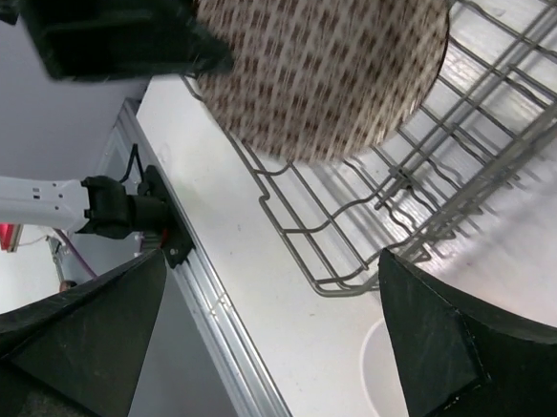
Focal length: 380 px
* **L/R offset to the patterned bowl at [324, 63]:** 1.0 inches right
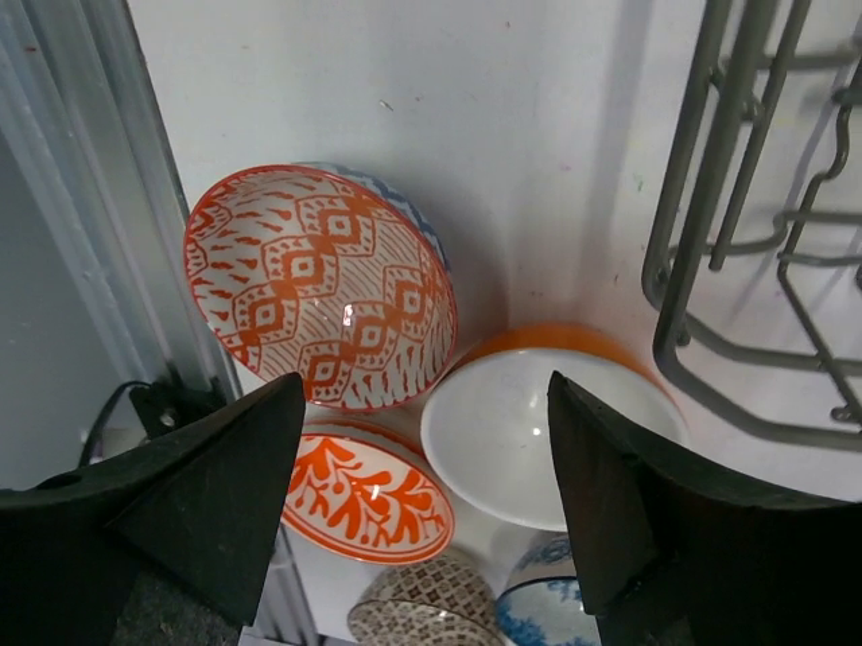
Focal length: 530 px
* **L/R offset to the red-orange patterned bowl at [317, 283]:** 2.2 inches left
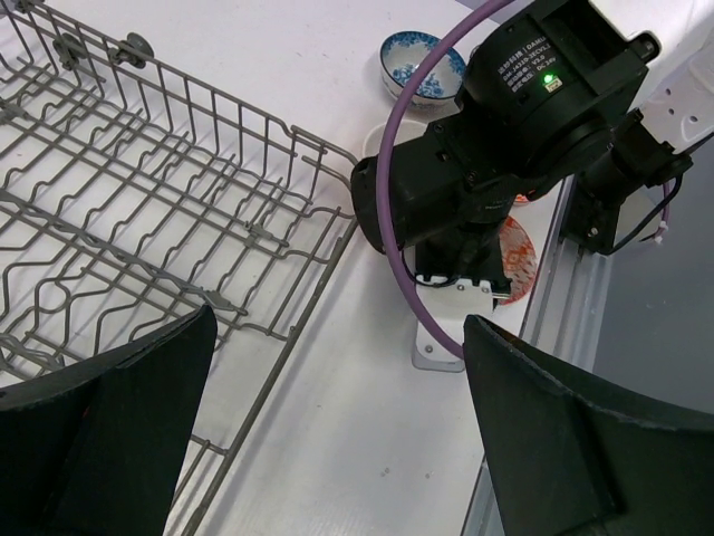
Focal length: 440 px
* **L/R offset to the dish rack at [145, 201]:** 8.4 inches left
